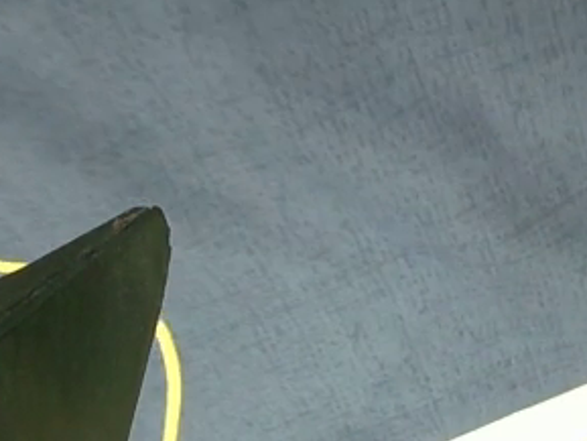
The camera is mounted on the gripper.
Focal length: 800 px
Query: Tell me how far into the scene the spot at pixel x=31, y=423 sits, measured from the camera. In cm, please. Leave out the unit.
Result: 10
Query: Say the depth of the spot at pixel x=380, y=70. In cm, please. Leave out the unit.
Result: 22
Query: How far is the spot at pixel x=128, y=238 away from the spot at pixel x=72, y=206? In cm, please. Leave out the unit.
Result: 11
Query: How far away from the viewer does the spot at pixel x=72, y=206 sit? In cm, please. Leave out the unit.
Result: 24
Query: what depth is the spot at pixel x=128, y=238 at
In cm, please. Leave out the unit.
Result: 13
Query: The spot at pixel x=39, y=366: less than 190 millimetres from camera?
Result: yes
